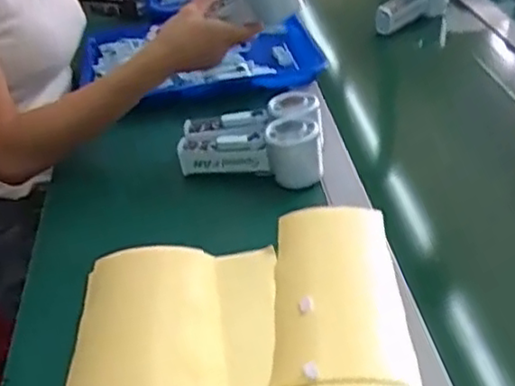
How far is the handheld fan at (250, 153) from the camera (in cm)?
72.7
